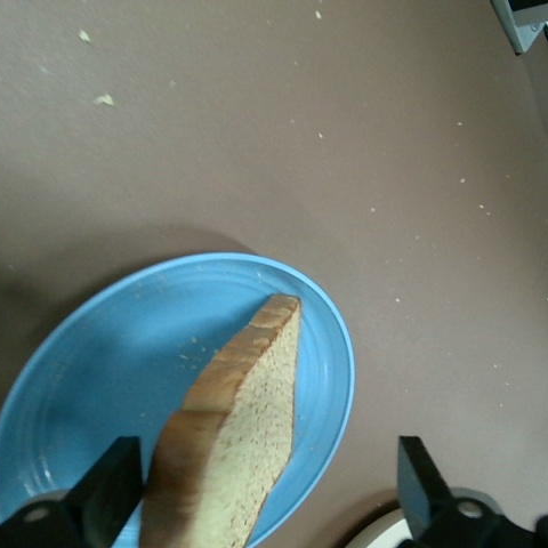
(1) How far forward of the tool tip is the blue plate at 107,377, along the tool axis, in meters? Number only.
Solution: 0.06
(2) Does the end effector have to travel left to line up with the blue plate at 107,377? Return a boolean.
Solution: true
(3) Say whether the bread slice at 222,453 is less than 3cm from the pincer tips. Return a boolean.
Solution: true
